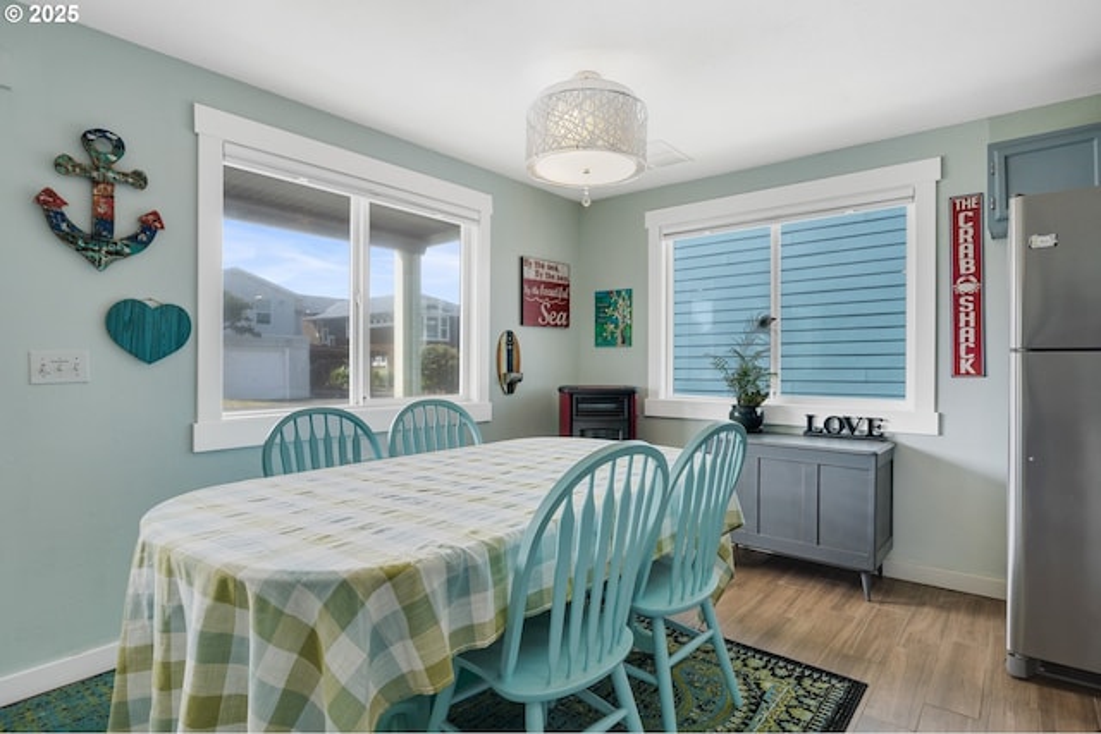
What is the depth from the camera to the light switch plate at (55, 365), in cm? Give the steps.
Edges: (28, 367), (89, 367)
Real span across the line of sight ≈ 21.8 cm
Span in the image = 89 - 28 = 61 px
Focal length ≈ 580 px
Depth = focal length · real span / span in the image = 580 · 21.8 / 61 = 207.3 cm
